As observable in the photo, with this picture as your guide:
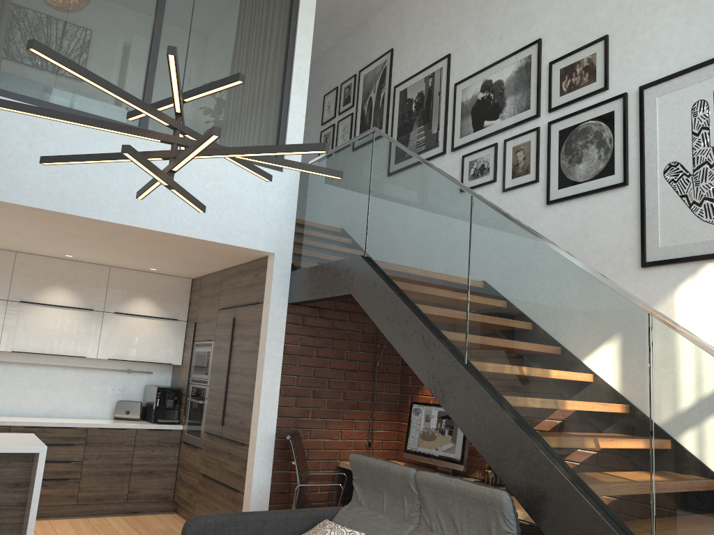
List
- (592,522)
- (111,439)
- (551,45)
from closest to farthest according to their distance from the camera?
1. (592,522)
2. (551,45)
3. (111,439)

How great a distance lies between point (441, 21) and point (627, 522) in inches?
194

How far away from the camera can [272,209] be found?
5.12 meters

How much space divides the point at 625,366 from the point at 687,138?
1853 mm

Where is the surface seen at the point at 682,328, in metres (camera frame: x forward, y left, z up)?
(2.33, -1.23, -0.23)

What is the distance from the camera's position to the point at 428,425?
4.96 m

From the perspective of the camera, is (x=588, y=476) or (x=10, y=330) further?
(x=10, y=330)

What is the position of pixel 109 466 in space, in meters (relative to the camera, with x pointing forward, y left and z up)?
(5.88, 2.36, -1.89)

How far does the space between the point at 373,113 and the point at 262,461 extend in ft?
12.6

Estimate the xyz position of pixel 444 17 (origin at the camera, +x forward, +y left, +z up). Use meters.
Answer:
(5.96, -0.84, 2.42)

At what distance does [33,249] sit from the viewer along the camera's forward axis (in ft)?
18.8

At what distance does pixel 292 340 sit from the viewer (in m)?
5.08

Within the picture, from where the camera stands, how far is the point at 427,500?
3123 mm

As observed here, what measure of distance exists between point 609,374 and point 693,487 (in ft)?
1.69

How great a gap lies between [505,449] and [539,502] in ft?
0.93

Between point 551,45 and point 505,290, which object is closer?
point 505,290

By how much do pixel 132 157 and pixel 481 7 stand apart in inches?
181

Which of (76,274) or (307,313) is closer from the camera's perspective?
(307,313)

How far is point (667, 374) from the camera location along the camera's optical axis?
7.75 feet

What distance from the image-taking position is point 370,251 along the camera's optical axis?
4.25 metres

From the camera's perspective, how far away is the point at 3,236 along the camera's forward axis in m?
5.22

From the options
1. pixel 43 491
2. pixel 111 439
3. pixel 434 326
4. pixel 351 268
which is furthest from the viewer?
pixel 111 439

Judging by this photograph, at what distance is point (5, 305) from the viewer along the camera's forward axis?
5.80 meters
